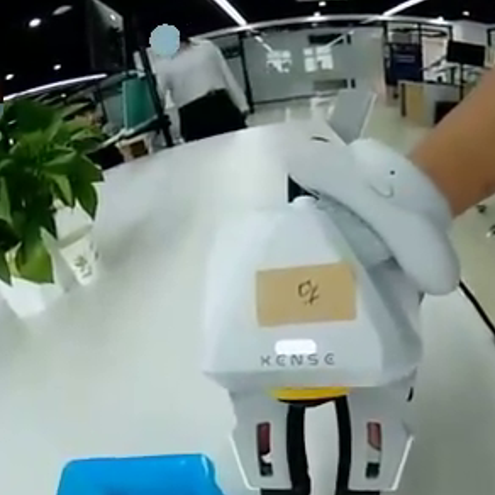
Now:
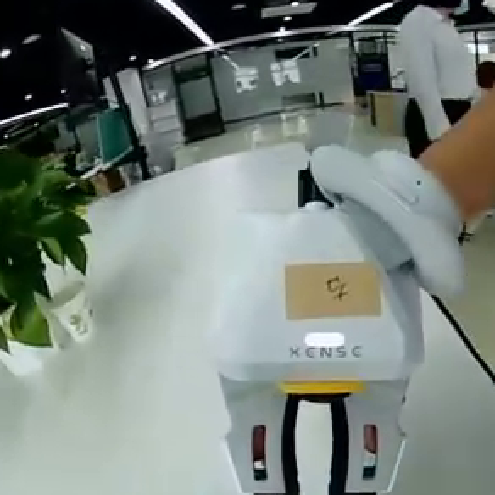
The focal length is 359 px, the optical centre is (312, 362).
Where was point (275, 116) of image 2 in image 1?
[305, 100]
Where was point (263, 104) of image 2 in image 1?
[294, 87]
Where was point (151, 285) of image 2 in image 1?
[160, 236]
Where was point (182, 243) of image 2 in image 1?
[195, 201]
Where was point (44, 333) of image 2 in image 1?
[48, 269]
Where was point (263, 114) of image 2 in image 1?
[293, 97]
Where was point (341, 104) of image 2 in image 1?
[372, 92]
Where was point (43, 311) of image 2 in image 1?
[48, 248]
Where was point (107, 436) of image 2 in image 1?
[94, 368]
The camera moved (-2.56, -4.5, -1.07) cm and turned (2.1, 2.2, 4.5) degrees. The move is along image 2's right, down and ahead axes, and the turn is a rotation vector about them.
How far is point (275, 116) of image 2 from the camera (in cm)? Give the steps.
Same point in image 1: (305, 100)
Lens distortion: too large to triangulate
Estimated depth ≈ 489.6 cm
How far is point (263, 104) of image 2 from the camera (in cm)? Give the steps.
Same point in image 1: (294, 87)
Lens distortion: too large to triangulate
Estimated depth ≈ 472.9 cm
